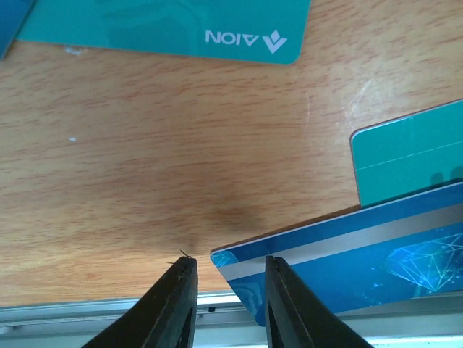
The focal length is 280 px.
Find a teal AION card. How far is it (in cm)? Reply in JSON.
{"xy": [255, 30], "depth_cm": 6.5}
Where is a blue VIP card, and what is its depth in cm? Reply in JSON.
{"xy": [393, 251], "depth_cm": 9.9}
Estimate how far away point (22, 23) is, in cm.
6.6
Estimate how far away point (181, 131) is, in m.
0.079
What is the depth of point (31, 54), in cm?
6.9
